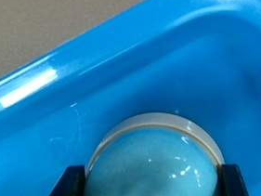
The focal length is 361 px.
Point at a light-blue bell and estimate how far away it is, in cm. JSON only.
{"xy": [155, 165], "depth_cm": 13.1}
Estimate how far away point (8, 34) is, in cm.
17.0
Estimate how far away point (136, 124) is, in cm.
15.0
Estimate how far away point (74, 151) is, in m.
0.171
